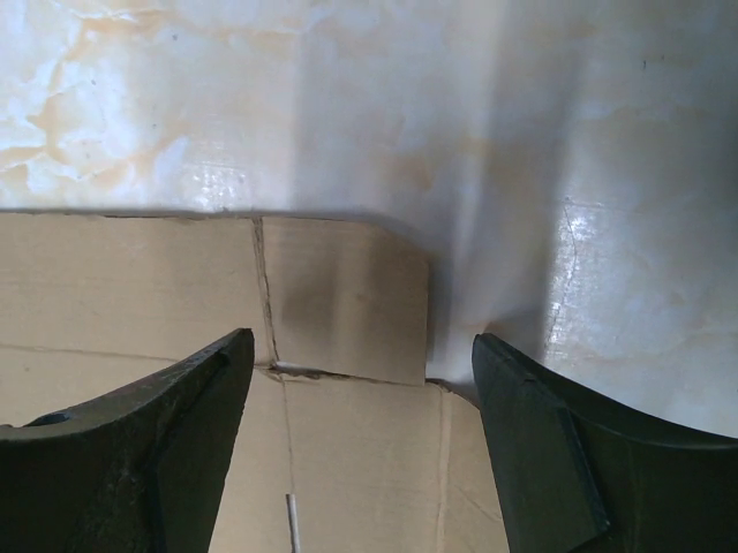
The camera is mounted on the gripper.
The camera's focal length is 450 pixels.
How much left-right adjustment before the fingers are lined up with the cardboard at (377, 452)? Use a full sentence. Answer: The lateral offset of the cardboard at (377, 452) from the gripper fingertips is 0.007 m to the right.
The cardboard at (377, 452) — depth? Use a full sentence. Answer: The distance from the camera to the cardboard at (377, 452) is 0.178 m.
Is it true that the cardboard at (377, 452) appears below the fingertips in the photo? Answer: Yes.
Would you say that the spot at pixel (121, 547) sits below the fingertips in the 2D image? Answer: Yes.
